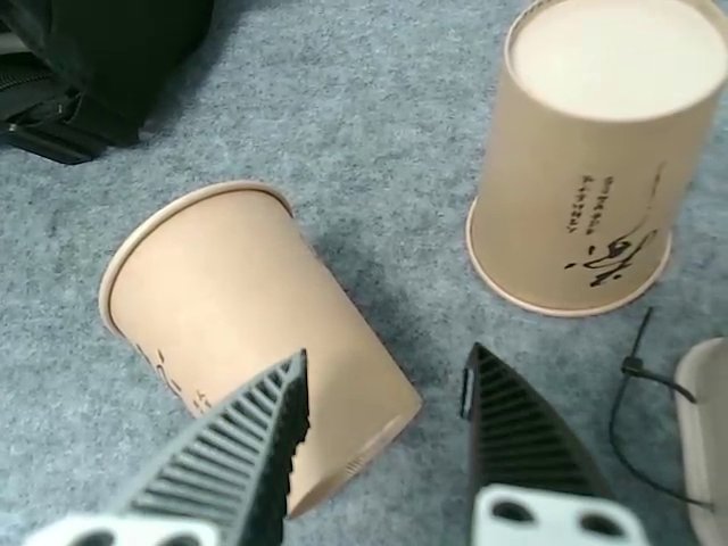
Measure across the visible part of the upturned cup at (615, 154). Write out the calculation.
Real size ≈ 5.6 cm
Edges: (492, 129), (692, 171)
Size in the image = √((692 - 492)² + (171 - 129)²) = 204 px
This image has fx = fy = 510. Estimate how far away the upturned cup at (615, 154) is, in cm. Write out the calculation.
Distance from the camera = focal length · real size / size in the image = 510 · 5.6 / 204 = 14.0 cm
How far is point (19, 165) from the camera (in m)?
0.300
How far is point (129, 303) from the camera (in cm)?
15.9
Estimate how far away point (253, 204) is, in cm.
16.7
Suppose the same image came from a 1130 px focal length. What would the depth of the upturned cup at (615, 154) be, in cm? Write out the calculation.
Distance from the camera = focal length · real size / size in the image = 1130 · 5.6 / 204 = 31.0 cm
